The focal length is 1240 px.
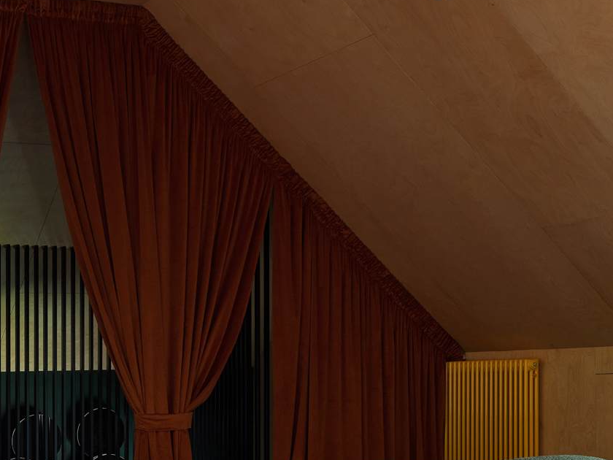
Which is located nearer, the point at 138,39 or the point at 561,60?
the point at 561,60

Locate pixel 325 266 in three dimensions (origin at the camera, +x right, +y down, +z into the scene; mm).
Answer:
(119, 233, 7755)

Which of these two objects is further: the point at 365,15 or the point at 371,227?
the point at 371,227

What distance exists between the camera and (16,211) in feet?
23.6

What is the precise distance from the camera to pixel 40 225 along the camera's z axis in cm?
724

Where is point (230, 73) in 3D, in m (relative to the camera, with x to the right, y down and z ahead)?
(-0.44, -0.90, 7.27)

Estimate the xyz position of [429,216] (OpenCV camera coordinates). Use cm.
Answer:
(69, -7, 710)

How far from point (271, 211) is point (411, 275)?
0.96 meters

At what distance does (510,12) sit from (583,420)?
2.64 metres

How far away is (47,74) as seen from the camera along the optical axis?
707 cm

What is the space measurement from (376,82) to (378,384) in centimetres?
217

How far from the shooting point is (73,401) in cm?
708

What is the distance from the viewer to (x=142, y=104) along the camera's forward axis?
24.0 feet

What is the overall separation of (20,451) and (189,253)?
5.00ft

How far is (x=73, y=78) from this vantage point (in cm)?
712

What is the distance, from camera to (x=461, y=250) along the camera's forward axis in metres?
7.18

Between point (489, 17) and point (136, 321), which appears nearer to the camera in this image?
point (489, 17)

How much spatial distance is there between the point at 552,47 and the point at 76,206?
2896mm

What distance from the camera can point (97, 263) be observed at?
707cm

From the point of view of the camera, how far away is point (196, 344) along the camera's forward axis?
727cm

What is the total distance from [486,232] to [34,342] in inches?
104
